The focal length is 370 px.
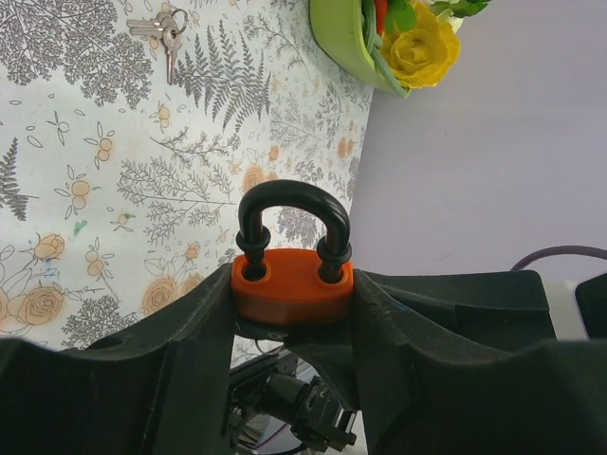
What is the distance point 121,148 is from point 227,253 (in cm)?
17.6

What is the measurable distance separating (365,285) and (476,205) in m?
0.670

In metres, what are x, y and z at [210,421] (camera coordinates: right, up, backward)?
(-0.023, -0.052, -0.100)

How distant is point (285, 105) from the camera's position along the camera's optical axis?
0.473 meters

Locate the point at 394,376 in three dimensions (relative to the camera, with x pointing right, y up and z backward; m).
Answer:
(0.020, -0.030, -0.077)

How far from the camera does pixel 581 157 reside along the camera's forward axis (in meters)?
0.637

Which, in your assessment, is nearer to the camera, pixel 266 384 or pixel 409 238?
pixel 266 384

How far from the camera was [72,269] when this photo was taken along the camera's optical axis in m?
0.261

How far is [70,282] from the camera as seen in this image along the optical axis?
26.1 cm

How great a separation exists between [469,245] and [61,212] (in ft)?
2.210

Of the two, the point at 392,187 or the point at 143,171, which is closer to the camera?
the point at 143,171

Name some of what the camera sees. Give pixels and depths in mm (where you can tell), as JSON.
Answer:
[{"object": "orange padlock", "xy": [291, 284], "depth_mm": 126}, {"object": "black shackle", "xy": [291, 204]}]

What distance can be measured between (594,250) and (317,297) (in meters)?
0.708

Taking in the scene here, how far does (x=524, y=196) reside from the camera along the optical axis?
0.671 m

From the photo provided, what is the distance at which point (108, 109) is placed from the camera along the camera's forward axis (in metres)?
0.262

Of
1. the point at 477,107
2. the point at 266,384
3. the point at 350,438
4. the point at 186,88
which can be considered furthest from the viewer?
the point at 477,107

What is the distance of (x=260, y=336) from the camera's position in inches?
5.29

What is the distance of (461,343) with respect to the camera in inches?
2.95
